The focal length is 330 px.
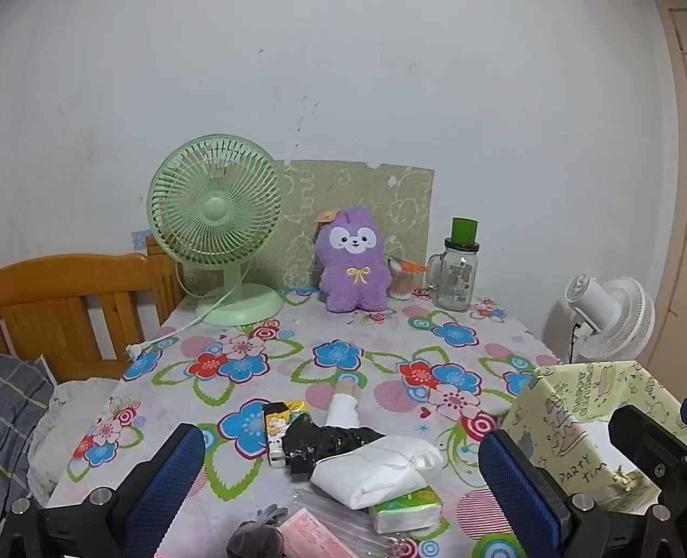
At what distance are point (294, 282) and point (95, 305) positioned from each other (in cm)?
52.4

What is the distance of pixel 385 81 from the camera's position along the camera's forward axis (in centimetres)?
63.4

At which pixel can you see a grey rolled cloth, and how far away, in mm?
(250,550), 149 mm

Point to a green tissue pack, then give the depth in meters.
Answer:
(409, 513), 0.191 meters

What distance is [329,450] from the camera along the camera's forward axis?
0.846ft

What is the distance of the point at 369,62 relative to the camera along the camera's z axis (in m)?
0.615

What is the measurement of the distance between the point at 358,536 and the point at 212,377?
28.9 centimetres

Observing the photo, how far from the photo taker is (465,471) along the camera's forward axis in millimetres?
270

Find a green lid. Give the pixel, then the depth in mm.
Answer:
(464,230), 618 mm

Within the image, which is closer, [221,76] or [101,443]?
[101,443]

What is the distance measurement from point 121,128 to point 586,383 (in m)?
0.949

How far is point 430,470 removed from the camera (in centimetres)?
21.1

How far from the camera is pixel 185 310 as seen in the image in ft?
2.008

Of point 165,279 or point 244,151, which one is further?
point 165,279

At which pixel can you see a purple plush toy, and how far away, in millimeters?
(351, 265), 623 millimeters

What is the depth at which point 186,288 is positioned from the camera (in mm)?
714

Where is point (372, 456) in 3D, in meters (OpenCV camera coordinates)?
(0.023, 0.136, 0.228)

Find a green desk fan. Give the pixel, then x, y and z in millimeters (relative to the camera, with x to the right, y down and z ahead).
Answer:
(215, 225), at (-188, -84, 461)

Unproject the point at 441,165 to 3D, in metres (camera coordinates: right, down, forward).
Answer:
(0.221, -0.266, 0.707)

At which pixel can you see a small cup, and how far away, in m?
(400, 279), 0.685 m

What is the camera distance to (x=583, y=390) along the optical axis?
11.37 inches

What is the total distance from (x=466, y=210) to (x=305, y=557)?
2.469 feet

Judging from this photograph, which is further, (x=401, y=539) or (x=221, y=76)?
(x=221, y=76)
